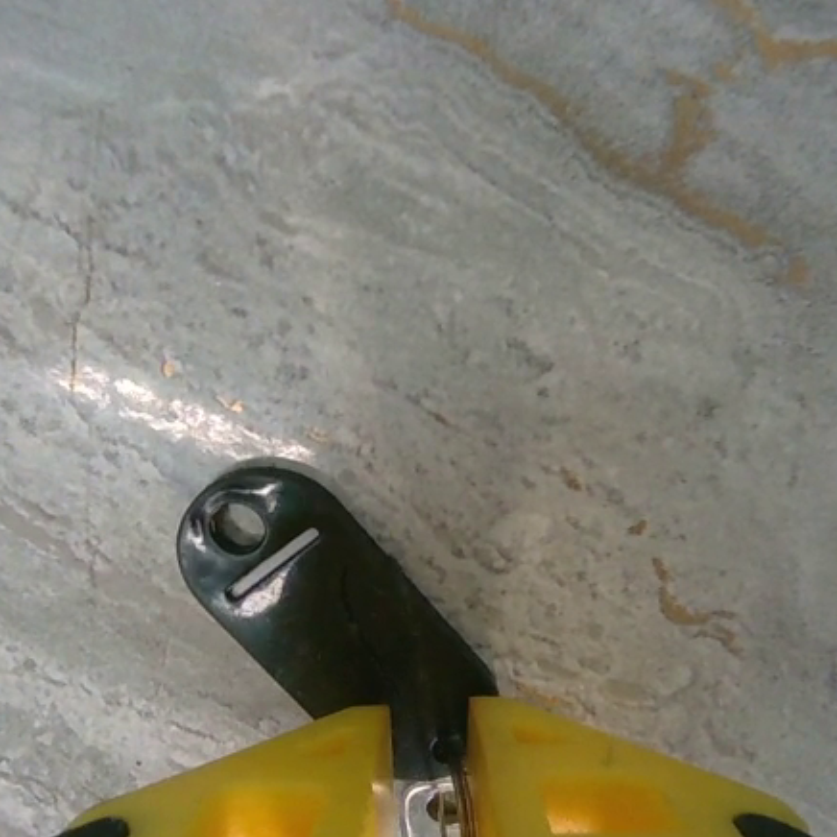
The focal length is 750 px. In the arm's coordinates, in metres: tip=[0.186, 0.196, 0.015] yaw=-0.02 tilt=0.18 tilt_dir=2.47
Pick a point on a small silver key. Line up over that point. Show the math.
Small silver key: pixel (430, 830)
Going straight down, the gripper lands at: (433, 729)
Gap right in the picture ≈ -0.002 m
Gap up in the picture ≈ -0.020 m
Picture right, in the arm's axes = (cos(yaw), sin(yaw)) = (cos(-0.02), sin(-0.02)) = (1.000, -0.020)
Picture up, in the arm's axes = (-sin(yaw), cos(yaw)) = (0.020, 1.000)
Move = gap right * picture right + gap up * picture up = -0.002 * (1.000, -0.020) + (-0.020) * (0.020, 1.000) = (-0.002, -0.020) m
Goal = tip + move = (0.186, 0.196) + (-0.002, -0.020) = (0.184, 0.176) m
Distance to move = sqrt((-0.002)^2 + (-0.020)^2) = 0.02010 m
Lined up already (within 0.02 m)? 0.02010 >= 0.02, so no
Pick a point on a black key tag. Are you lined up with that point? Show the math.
Black key tag: pixel (308, 590)
Going straight down, the gripper lands at: (433, 729)
Gap right in the picture ≈ -0.014 m
Gap up in the picture ≈ 0.019 m
Picture right, in the arm's axes = (cos(yaw), sin(yaw)) = (cos(-0.02), sin(-0.02)) = (1.000, -0.020)
Picture up, in the arm's axes = (-sin(yaw), cos(yaw)) = (0.020, 1.000)
Move = gap right * picture right + gap up * picture up = -0.014 * (1.000, -0.020) + 0.019 * (0.020, 1.000) = (-0.014, 0.019) m
Goal = tip + move = (0.186, 0.196) + (-0.014, 0.019) = (0.172, 0.215) m
Distance to move = sqrt((-0.014)^2 + 0.019^2) = 0.024 m
Lined up (within 0.02 m)? 0.024 >= 0.02, so no
